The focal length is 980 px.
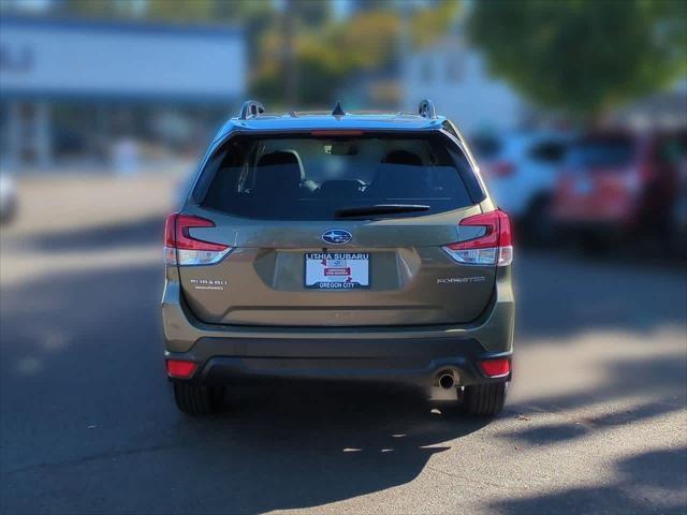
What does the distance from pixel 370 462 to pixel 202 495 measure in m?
0.99

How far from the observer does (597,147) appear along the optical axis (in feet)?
44.4

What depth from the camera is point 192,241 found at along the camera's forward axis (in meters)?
5.30

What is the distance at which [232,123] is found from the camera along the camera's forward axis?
5.71m

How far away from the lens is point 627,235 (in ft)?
44.9

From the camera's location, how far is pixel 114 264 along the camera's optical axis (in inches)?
529

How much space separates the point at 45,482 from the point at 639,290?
7794 millimetres

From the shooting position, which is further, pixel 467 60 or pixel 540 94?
pixel 467 60

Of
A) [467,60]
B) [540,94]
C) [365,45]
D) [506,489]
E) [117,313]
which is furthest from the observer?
[365,45]

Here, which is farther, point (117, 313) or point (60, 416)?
point (117, 313)

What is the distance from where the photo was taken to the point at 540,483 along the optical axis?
5020 millimetres

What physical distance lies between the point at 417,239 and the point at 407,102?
140 ft

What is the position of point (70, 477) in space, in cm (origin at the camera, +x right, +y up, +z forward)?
(-144, -116, 516)

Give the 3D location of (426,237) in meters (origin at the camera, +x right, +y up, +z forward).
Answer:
(0.44, 0.11, 5.21)

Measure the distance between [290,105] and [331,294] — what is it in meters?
23.5

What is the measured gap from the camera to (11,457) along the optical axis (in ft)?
18.1

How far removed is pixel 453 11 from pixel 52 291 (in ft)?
96.3

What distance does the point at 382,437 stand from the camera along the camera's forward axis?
5.83 m

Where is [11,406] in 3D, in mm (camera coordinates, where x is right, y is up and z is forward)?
(-2226, -996, 6547)

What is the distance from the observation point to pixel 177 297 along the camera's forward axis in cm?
534

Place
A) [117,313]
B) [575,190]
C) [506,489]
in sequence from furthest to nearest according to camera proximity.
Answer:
1. [575,190]
2. [117,313]
3. [506,489]

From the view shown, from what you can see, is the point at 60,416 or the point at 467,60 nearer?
the point at 60,416

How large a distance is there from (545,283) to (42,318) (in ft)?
18.7
